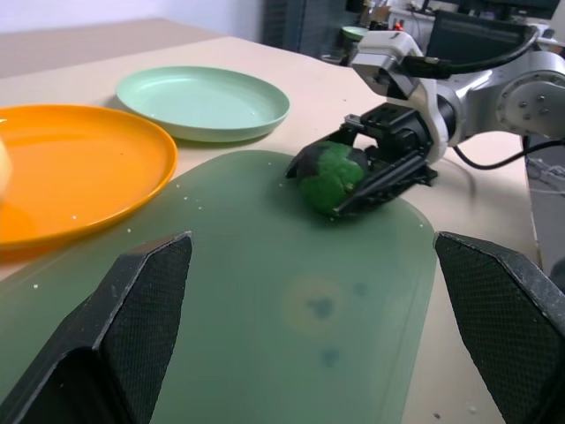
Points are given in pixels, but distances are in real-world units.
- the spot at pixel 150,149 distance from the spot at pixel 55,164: 7.5 cm
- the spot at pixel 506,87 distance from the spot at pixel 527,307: 28.0 cm
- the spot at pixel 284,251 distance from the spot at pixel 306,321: 5.5 cm
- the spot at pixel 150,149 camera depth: 30.6 cm
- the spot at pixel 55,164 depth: 28.0 cm
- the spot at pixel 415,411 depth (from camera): 16.2 cm
